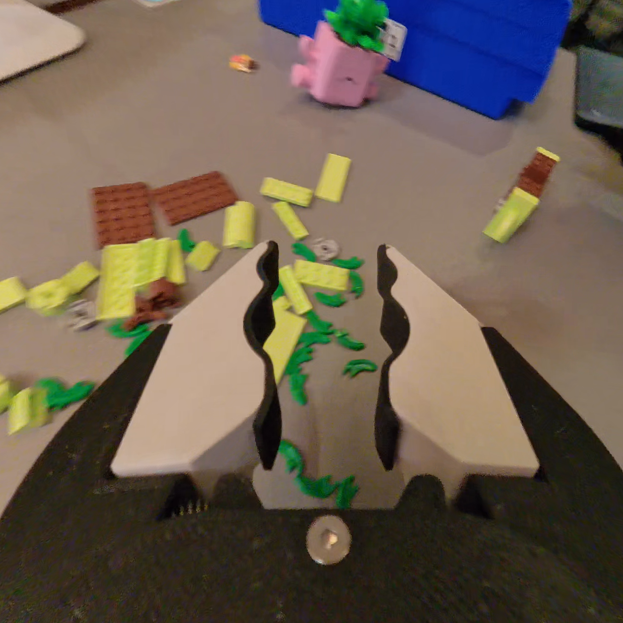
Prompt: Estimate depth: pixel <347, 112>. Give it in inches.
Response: Around 12.3in

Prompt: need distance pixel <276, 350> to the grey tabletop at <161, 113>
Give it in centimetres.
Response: Around 21.8cm

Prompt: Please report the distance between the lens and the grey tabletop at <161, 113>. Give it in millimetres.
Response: Around 285mm

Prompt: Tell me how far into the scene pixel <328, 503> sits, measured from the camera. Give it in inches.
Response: Around 6.7in

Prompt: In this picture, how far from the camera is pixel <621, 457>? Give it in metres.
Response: Around 0.193m

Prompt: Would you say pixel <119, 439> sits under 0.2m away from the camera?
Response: Yes

